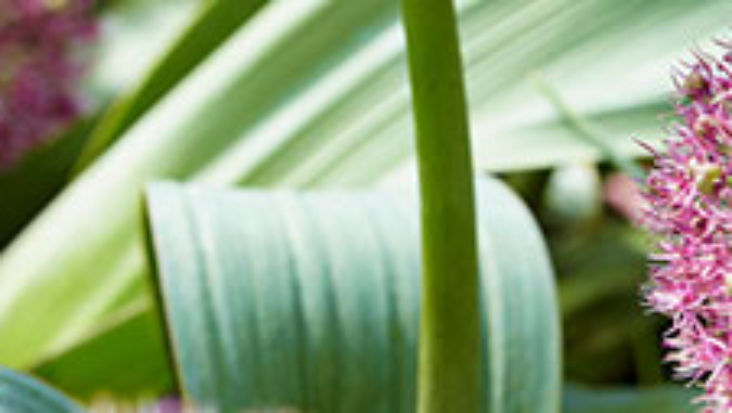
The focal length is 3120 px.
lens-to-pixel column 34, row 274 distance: 0.55 meters
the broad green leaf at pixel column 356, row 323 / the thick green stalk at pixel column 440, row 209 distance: 0.06 meters
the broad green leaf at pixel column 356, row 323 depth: 0.49 meters
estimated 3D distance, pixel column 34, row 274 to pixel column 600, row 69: 0.11 meters
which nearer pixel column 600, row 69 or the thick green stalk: the thick green stalk
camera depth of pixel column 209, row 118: 0.56 meters
